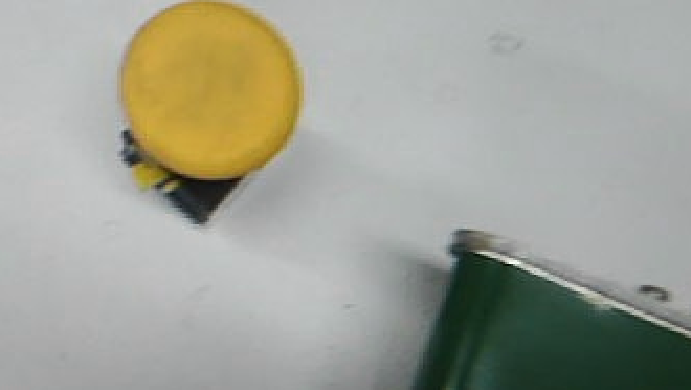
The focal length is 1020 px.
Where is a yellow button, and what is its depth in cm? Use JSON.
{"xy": [212, 87], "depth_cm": 21.6}
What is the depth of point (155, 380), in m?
0.280
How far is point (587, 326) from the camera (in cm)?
22.2
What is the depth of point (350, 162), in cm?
29.1
